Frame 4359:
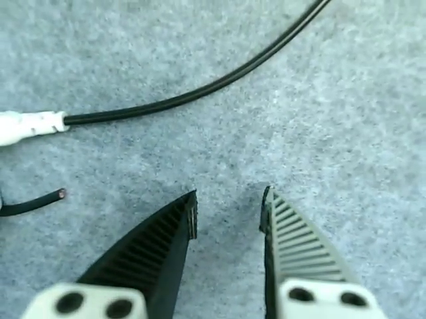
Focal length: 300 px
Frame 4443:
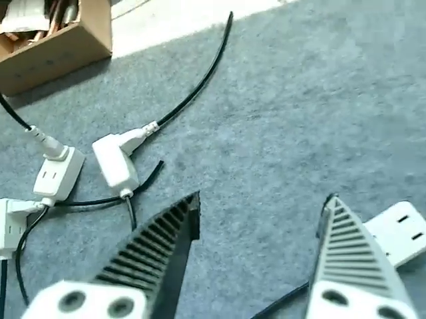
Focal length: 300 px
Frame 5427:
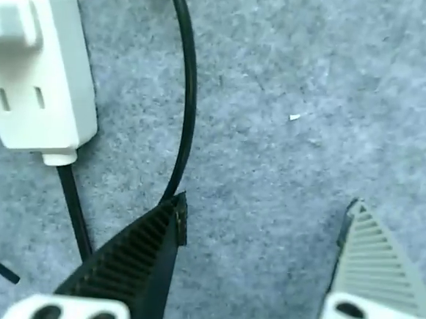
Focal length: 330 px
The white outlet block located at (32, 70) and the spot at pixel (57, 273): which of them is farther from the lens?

the spot at pixel (57, 273)

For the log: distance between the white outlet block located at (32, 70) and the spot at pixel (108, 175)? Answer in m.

0.047 m

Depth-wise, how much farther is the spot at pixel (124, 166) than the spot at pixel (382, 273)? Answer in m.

0.038 m

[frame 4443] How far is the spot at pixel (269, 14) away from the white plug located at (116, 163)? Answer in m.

0.186 m

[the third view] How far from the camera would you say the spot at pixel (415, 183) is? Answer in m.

0.117 m

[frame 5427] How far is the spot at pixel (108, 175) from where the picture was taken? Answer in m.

0.127 m

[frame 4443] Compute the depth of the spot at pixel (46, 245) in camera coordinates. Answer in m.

0.286 m

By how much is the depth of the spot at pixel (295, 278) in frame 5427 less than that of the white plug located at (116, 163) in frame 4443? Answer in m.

0.114 m

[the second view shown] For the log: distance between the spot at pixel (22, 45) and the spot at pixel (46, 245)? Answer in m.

0.238 m

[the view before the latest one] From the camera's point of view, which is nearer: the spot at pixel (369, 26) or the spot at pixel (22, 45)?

the spot at pixel (369, 26)

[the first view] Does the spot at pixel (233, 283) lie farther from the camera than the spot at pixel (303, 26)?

yes

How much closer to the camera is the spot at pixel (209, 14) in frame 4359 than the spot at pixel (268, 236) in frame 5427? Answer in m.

0.028 m

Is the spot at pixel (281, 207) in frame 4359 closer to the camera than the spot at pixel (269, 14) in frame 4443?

yes

